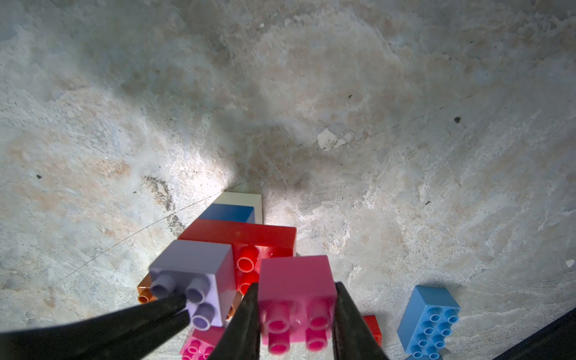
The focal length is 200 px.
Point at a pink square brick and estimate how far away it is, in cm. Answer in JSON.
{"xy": [297, 288], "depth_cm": 7.9}
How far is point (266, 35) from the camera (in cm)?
12.2
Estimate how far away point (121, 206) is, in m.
0.166
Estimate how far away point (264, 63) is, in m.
0.127
